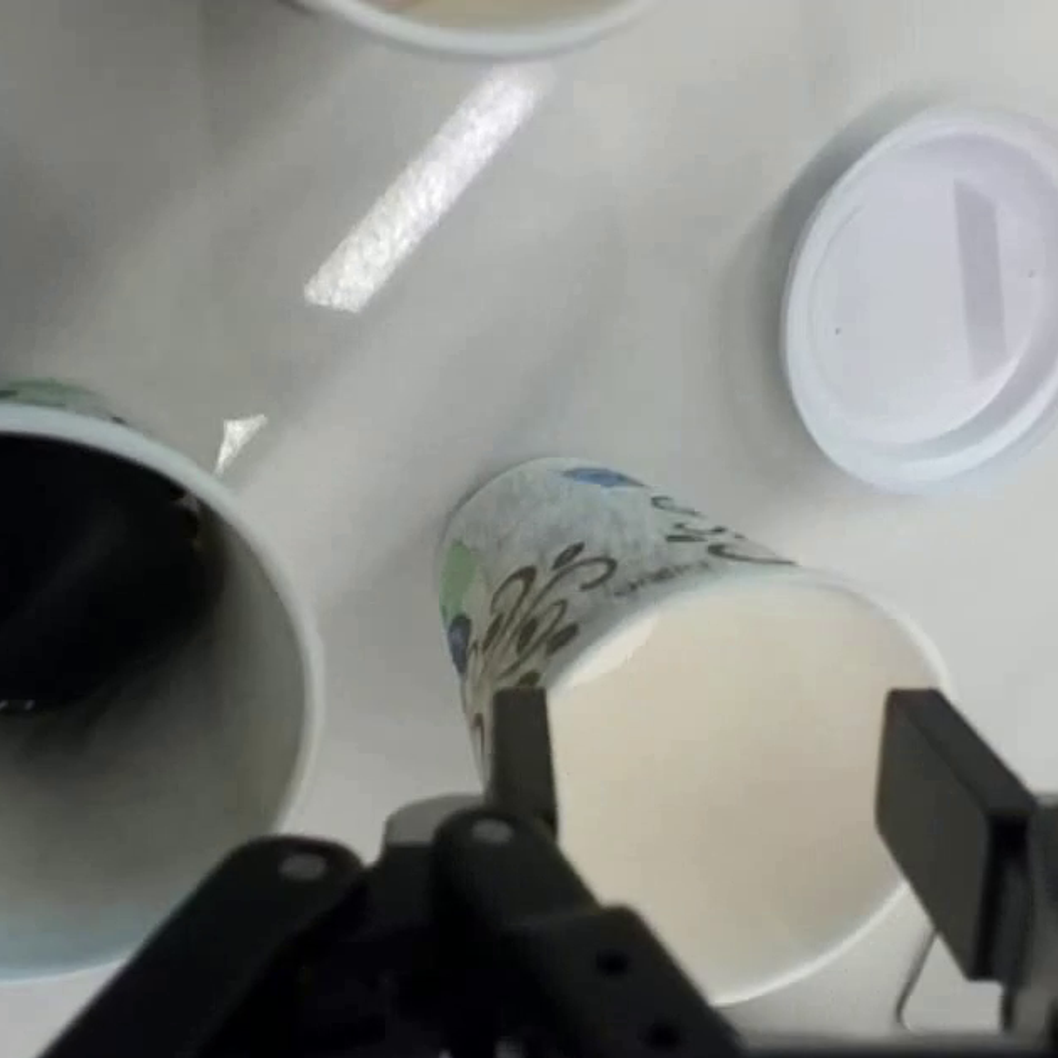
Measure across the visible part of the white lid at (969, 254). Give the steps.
Real size: about 9.6 cm
Endpoints: (849, 476), (1041, 123)
Apparent size = sqrt((1041 - 849)^2 + (476 - 123)^2) = 402 px
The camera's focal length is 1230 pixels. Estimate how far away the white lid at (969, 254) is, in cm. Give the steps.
Distance = focal length * real size / apparent size = 1230 * 9.6 / 402 = 29.4 cm
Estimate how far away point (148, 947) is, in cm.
10.6
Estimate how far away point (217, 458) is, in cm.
28.0
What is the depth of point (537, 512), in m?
0.26
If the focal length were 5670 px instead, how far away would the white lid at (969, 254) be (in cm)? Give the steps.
Distance = focal length * real size / apparent size = 5670 * 9.6 / 402 = 135.4 cm
